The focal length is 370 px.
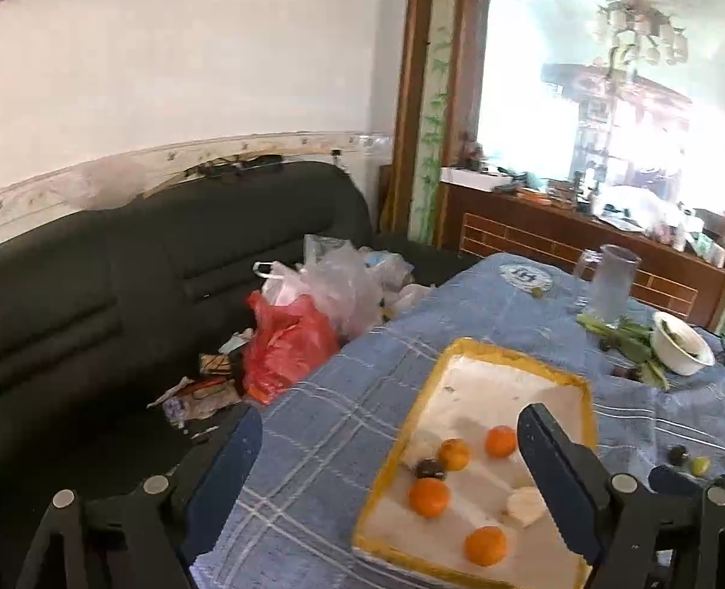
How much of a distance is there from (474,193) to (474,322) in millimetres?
941

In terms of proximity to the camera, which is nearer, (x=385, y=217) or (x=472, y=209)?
(x=472, y=209)

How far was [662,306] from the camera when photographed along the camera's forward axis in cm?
97.4

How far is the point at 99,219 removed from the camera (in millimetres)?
742

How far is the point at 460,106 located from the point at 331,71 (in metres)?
0.573

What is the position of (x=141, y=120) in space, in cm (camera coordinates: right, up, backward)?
(-67.9, 52.8, -87.0)

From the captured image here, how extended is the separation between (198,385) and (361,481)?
25.89 inches

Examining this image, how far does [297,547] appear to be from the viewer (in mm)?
226

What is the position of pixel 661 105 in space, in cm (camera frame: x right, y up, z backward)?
(107.0, 71.5, -86.6)

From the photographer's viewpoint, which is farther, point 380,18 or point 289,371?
point 380,18

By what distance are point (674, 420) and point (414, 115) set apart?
1.529 metres

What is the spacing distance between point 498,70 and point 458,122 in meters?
0.336

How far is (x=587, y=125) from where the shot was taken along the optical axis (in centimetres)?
111.3

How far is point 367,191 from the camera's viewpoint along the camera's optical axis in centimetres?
182.0

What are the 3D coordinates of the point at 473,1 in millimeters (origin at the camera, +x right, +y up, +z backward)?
(430, 1231, -1109)

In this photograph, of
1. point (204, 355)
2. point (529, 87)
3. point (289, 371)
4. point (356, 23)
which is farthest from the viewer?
point (356, 23)

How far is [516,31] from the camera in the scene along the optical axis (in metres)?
1.150

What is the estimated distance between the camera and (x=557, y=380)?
403 mm

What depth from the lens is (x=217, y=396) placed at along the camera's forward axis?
81.3 cm

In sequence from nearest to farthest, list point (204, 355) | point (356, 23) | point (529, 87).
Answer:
point (204, 355), point (529, 87), point (356, 23)

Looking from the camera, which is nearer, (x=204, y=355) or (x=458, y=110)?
(x=204, y=355)

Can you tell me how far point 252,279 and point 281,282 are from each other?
113 millimetres

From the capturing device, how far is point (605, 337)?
0.529 meters
